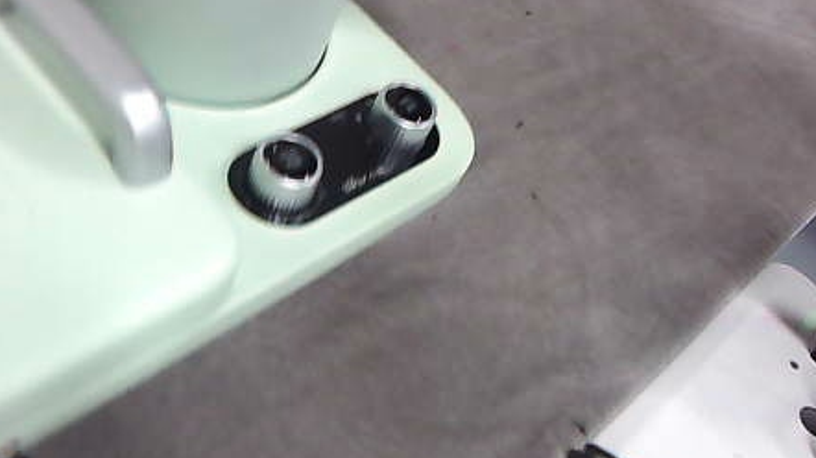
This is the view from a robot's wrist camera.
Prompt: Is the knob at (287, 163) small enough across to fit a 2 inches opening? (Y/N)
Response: Y

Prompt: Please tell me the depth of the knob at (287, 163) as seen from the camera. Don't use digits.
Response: Fifteen inches

